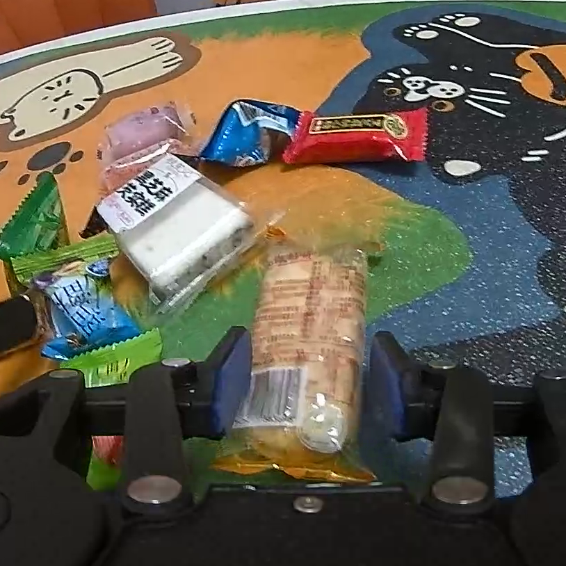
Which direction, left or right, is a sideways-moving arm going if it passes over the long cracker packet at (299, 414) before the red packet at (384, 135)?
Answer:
right
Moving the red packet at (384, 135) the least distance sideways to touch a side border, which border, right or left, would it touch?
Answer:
right
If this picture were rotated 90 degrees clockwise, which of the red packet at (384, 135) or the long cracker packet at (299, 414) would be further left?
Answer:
the long cracker packet
